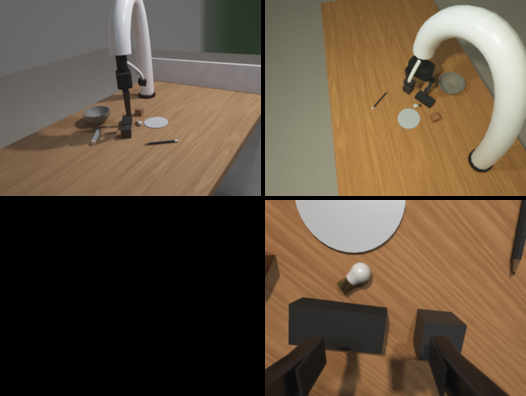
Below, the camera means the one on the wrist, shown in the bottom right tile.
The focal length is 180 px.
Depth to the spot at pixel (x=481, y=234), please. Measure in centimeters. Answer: around 17.4 cm
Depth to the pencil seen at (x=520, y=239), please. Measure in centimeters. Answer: around 16.9 cm
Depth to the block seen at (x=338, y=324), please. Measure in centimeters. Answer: around 16.1 cm
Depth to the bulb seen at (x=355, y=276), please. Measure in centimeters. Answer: around 16.0 cm
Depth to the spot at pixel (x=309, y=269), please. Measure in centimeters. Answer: around 17.4 cm
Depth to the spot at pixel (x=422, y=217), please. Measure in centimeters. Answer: around 16.7 cm
